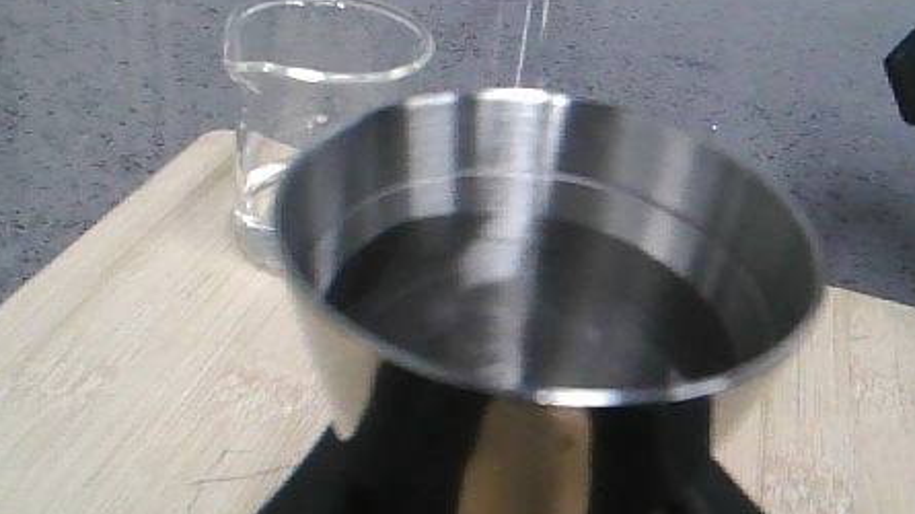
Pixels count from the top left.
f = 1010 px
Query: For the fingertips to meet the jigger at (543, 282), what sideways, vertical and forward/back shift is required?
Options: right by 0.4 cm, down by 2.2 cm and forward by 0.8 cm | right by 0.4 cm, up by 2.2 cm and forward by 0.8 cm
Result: right by 0.4 cm, up by 2.2 cm and forward by 0.8 cm
